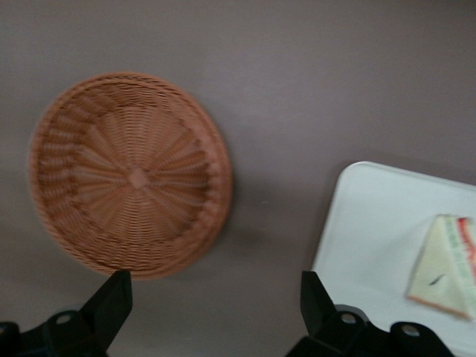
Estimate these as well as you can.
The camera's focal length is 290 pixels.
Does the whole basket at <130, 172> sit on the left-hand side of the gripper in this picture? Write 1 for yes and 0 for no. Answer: 1
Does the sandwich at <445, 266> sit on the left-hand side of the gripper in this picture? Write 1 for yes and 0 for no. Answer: 0
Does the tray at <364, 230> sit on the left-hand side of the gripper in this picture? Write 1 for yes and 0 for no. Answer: 0
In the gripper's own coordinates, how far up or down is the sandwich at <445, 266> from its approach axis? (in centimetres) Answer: 12.0 cm down.
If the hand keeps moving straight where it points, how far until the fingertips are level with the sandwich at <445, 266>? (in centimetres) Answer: 25.5 cm.
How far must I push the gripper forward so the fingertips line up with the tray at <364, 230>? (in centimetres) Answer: 27.1 cm.
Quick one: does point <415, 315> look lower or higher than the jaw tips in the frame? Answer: Lower.
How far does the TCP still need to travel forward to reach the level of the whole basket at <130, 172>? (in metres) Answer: 0.288 m.
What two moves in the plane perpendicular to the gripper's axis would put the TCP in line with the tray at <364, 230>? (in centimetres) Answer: 20.6 cm right, then 6.9 cm down.
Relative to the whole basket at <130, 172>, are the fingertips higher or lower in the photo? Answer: Lower.
